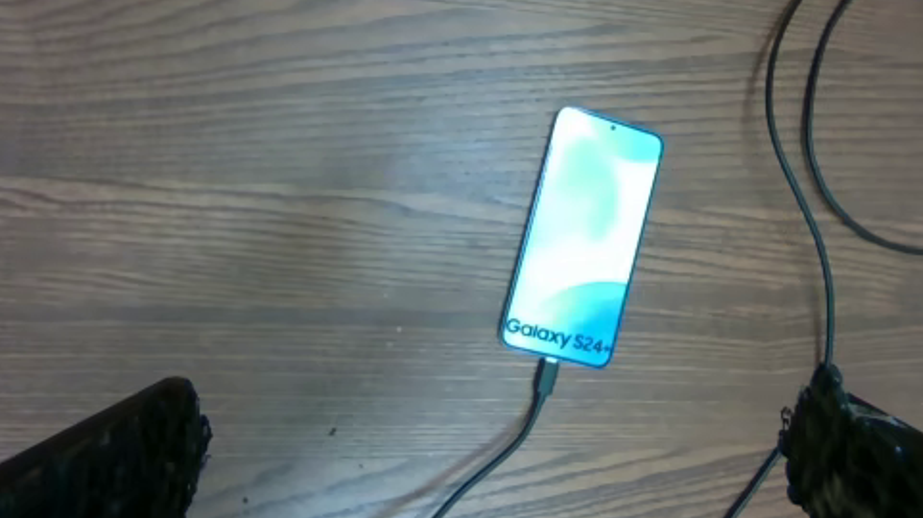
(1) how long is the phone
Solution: 0.158 m
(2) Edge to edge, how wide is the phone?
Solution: 0.072 m
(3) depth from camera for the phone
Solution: 0.405 m
